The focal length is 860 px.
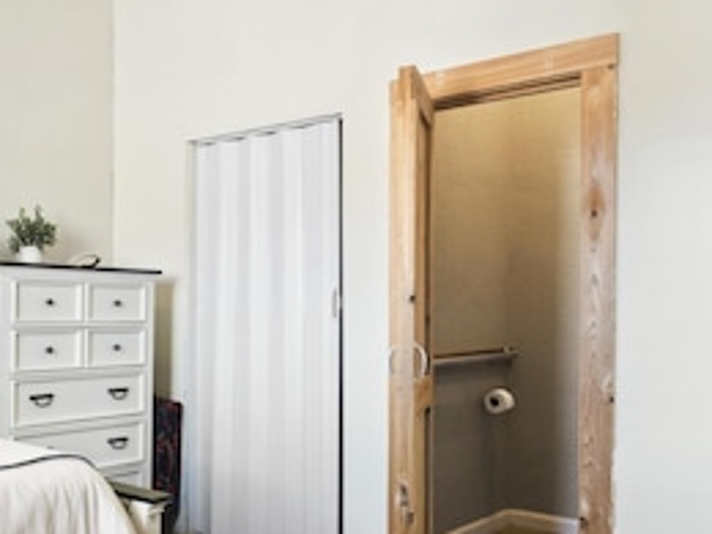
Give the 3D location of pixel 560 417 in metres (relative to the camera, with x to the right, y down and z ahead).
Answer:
(1.00, 0.78, 4.78)

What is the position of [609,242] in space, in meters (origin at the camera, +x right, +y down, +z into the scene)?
(0.78, -0.08, 3.08)

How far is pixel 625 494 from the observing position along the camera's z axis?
3020 millimetres

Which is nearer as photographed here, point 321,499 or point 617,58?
point 617,58

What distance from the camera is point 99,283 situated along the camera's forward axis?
351cm

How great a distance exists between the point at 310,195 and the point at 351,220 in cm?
25

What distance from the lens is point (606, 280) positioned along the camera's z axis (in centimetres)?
308

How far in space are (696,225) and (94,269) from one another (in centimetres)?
217

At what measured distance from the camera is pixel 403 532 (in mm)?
2781

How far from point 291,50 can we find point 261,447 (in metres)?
1.76

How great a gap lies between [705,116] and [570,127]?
6.08 ft

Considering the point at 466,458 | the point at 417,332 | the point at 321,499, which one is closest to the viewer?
the point at 417,332

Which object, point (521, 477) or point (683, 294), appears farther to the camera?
point (521, 477)

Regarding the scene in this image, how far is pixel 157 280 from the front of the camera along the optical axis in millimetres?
3945

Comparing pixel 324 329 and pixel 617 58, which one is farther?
pixel 324 329

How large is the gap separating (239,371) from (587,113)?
180 centimetres

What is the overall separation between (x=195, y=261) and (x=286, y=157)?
0.69 meters

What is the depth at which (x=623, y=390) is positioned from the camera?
3.04m

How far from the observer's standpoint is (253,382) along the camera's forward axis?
3.89m

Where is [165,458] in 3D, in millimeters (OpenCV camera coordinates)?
(-909, 920, 3993)

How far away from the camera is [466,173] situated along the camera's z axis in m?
4.48

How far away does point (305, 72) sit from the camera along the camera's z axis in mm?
3786

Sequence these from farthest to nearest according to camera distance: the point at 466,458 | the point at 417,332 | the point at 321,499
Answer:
1. the point at 466,458
2. the point at 321,499
3. the point at 417,332
